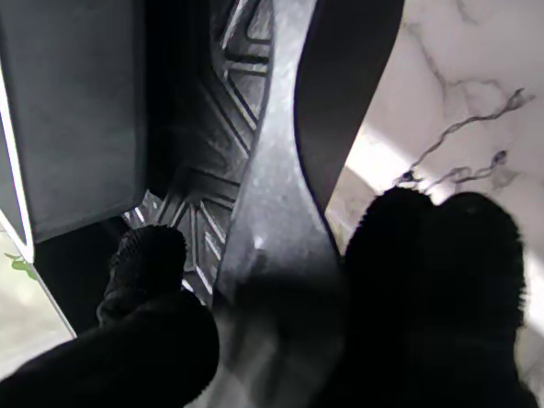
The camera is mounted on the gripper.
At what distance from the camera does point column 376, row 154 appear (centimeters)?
34 centimeters or so.
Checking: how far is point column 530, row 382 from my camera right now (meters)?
Its depth is about 0.33 meters.
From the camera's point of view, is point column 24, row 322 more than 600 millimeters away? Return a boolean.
True
